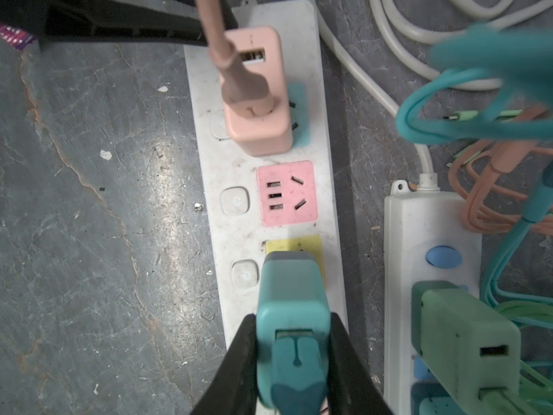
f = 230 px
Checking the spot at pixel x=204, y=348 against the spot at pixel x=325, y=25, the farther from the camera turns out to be the spot at pixel x=204, y=348.
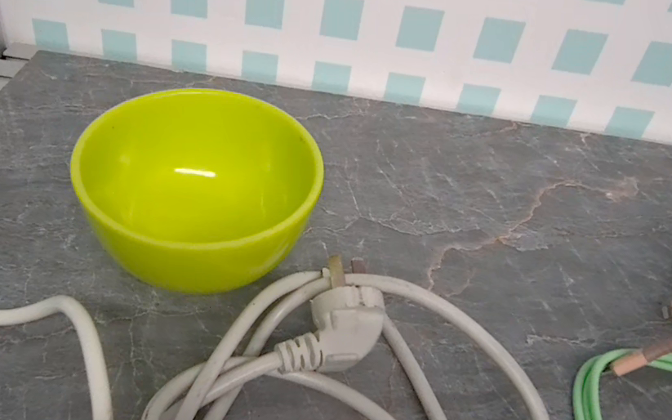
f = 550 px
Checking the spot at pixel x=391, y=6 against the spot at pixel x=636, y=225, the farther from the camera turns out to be the spot at pixel x=391, y=6.
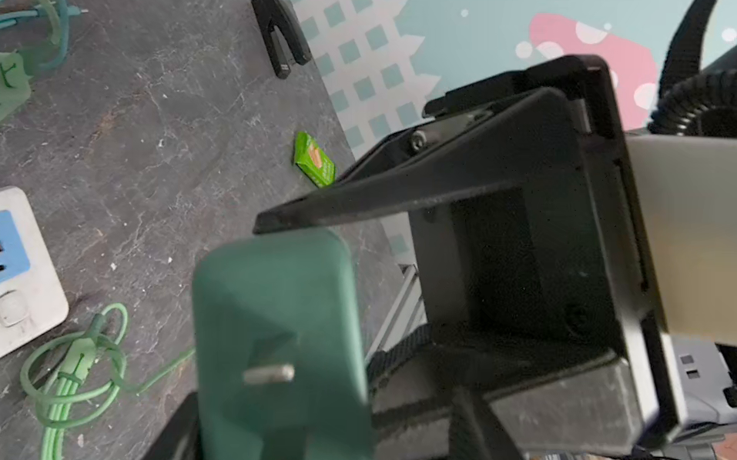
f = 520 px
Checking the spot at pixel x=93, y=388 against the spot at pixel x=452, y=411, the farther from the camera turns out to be the spot at pixel x=93, y=388.
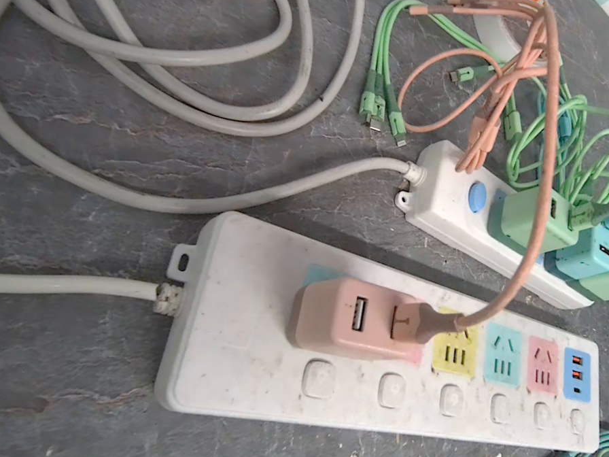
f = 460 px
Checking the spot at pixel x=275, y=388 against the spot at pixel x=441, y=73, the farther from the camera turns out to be the spot at pixel x=441, y=73.
